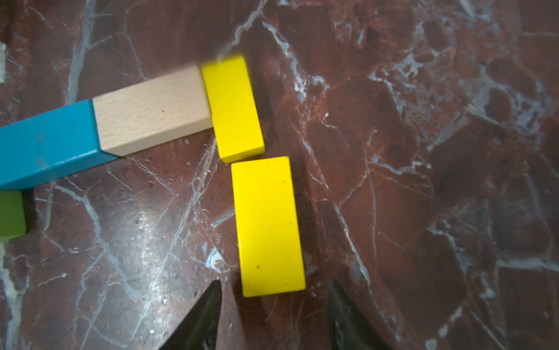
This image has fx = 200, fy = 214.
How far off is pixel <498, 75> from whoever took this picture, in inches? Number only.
4.7
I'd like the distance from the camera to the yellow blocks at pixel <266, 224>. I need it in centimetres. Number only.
9.6
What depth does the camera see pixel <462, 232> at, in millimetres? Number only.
109
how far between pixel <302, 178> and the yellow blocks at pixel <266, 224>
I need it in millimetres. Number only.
34
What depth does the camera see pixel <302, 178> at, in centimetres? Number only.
11.4
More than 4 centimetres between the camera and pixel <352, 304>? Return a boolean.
True
